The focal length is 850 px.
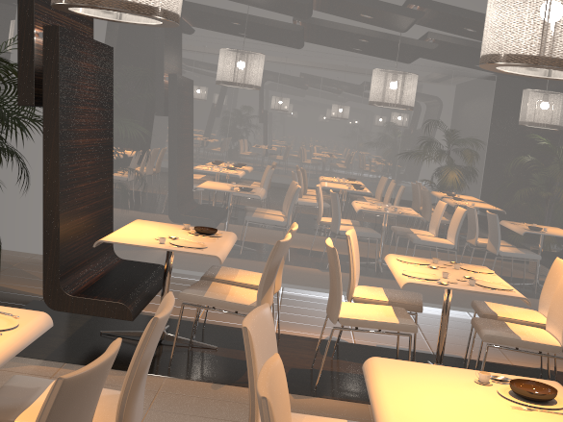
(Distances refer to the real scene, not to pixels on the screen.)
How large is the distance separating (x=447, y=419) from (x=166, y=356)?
10.2 ft

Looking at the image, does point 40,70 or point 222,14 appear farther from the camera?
point 222,14

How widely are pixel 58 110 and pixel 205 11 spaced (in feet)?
10.4

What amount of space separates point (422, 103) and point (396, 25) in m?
0.77

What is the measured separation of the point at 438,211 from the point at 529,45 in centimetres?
422

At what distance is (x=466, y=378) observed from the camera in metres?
3.22

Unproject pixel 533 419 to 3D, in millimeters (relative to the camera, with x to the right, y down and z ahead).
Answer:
(824, 678, 2833)

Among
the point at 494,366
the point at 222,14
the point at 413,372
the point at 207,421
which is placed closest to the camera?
the point at 413,372

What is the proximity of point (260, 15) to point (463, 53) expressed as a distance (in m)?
1.93

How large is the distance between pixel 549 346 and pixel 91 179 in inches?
124

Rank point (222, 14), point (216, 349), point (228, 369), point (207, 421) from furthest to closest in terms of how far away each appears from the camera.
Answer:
point (222, 14), point (216, 349), point (228, 369), point (207, 421)

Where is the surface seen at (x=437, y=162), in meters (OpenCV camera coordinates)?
(1.46, -0.45, 7.94)

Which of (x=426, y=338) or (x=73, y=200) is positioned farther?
(x=426, y=338)

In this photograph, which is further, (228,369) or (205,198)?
(205,198)

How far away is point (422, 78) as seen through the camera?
7.86m

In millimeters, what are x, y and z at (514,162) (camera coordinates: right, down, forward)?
(2182, -450, 7919)

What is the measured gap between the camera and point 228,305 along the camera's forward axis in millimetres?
5233

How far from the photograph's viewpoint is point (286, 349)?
6096 millimetres

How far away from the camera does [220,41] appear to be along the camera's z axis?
310 inches

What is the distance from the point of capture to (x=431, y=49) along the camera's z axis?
7.84 meters

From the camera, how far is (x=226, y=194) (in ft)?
26.3

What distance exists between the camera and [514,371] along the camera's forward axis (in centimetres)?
631

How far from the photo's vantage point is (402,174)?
7.96 m
